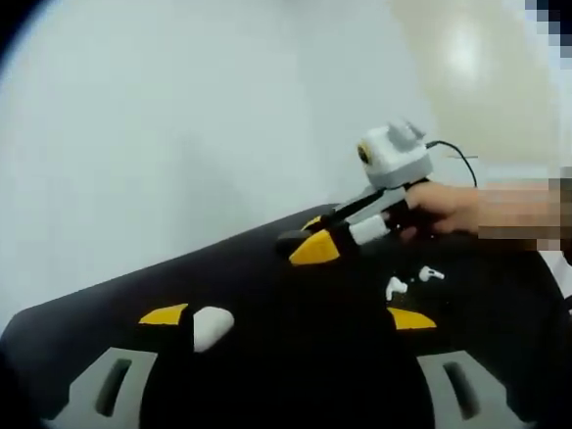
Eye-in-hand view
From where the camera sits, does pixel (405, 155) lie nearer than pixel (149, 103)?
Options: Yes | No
Yes
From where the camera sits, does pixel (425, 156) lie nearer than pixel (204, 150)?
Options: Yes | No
Yes
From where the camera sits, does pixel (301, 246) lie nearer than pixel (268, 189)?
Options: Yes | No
Yes
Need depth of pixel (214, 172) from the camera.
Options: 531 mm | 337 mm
531 mm
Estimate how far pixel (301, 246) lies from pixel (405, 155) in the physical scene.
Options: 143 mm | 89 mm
143 mm
